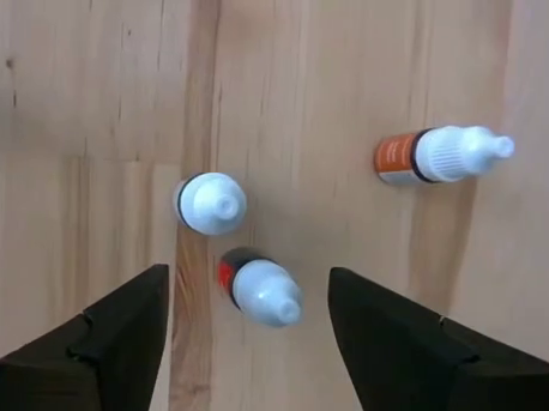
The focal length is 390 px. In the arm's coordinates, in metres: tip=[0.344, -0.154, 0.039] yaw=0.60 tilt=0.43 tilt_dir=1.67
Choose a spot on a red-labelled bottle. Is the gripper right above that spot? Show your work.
Red-labelled bottle: pixel (257, 285)
Going straight down, the gripper lands at: (257, 287)
Offset right in the picture ≈ -0.001 m
Offset up in the picture ≈ 0.001 m
Picture right, in the arm's axes = (cos(yaw), sin(yaw)) = (cos(0.60), sin(0.60)) = (0.825, 0.565)
Picture up, in the arm's axes = (-sin(yaw), cos(yaw)) = (-0.565, 0.825)
Move = offset right · picture right + offset up · picture up = -0.001 · (0.825, 0.565) + 0.001 · (-0.565, 0.825) = (-0.001, 0.000) m
Goal = tip + move = (0.344, -0.154) + (-0.001, 0.000) = (0.343, -0.154) m
Length of the move = √((-0.001)² + 0.000²) = 0.001 m
Lined up (within 0.02 m)? 0.001 < 0.02, so yes
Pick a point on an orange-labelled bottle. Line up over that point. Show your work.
Orange-labelled bottle: pixel (440, 153)
Going straight down, the gripper lands at: (257, 287)
Offset right in the picture ≈ 0.059 m
Offset up in the picture ≈ 0.040 m
Picture right, in the arm's axes = (cos(yaw), sin(yaw)) = (cos(0.60), sin(0.60)) = (0.825, 0.565)
Picture up, in the arm's axes = (-sin(yaw), cos(yaw)) = (-0.565, 0.825)
Move = offset right · picture right + offset up · picture up = 0.059 · (0.825, 0.565) + 0.040 · (-0.565, 0.825) = (0.026, 0.066) m
Goal = tip + move = (0.344, -0.154) + (0.026, 0.066) = (0.370, -0.088) m
Length of the move = √(0.026² + 0.066²) = 0.071 m
Lined up before moving (within 0.02 m)? 0.071 ≥ 0.02, so no
